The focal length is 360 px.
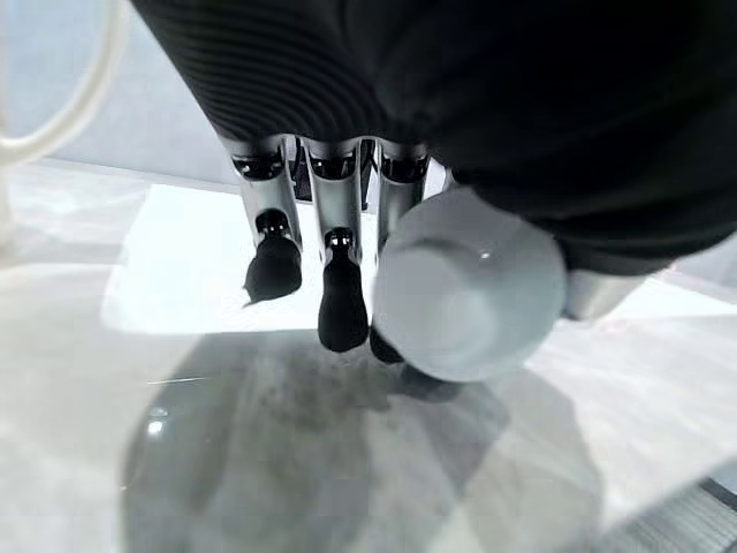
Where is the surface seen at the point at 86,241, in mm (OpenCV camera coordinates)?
(-174, -35, 216)

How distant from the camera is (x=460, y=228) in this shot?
0.104 m

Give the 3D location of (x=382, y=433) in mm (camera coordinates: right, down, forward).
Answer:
(2, 51, 135)

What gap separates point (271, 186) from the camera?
12.7 centimetres

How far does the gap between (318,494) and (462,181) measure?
100 millimetres

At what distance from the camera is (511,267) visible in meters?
0.102

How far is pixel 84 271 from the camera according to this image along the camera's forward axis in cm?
18.1

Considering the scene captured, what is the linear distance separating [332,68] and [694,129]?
0.054 meters

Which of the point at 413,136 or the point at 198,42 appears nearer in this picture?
the point at 198,42

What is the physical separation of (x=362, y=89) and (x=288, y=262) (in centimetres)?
7.7

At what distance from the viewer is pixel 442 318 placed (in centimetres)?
11.2

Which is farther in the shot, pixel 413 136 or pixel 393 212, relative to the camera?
pixel 393 212

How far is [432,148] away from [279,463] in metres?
0.102

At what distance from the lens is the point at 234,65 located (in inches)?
2.32

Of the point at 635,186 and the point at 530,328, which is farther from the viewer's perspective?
the point at 530,328

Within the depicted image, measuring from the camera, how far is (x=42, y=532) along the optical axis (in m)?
0.083

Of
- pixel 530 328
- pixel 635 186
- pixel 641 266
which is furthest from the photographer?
pixel 530 328

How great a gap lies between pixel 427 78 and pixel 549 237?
0.214 ft

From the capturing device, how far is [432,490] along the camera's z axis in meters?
0.129

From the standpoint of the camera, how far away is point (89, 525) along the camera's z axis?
0.285 feet

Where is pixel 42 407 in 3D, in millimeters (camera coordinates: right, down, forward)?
(-106, 34, 113)

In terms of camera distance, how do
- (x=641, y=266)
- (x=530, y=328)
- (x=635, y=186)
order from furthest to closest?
(x=530, y=328) → (x=641, y=266) → (x=635, y=186)

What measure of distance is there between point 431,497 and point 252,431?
6.6 centimetres
